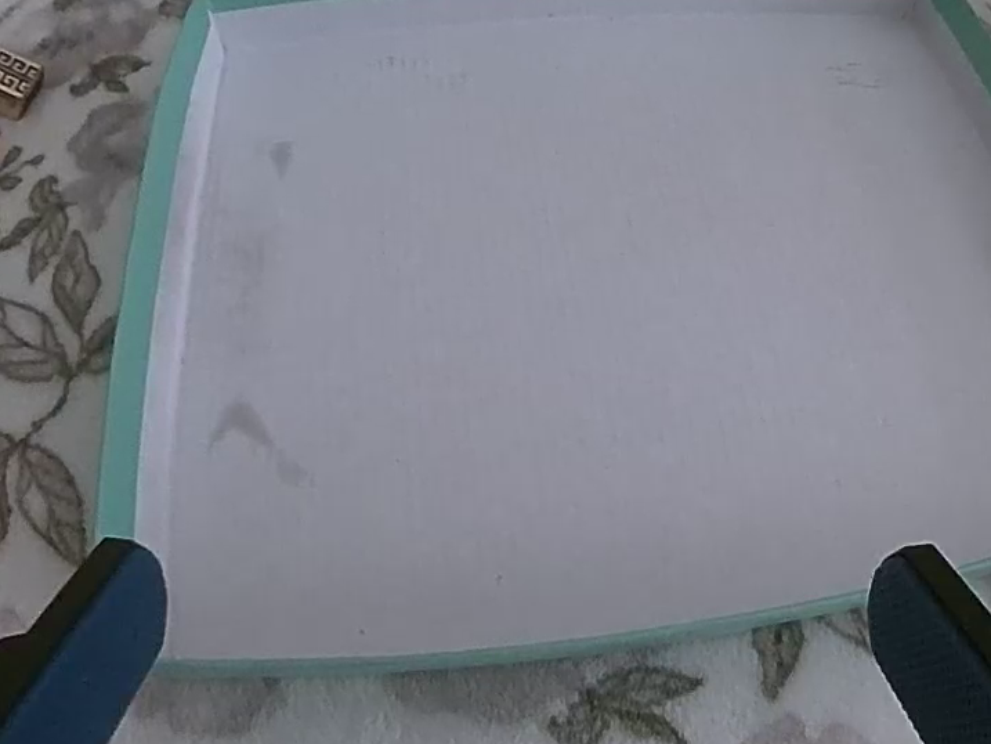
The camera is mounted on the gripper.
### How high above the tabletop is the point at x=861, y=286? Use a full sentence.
Measured up from the tabletop, the point at x=861, y=286 is at 0 mm.

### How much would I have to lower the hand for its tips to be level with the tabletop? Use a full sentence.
The tool tip's height over the tabletop is 78 mm.

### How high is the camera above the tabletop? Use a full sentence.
The lens's height over the tabletop is 207 mm.

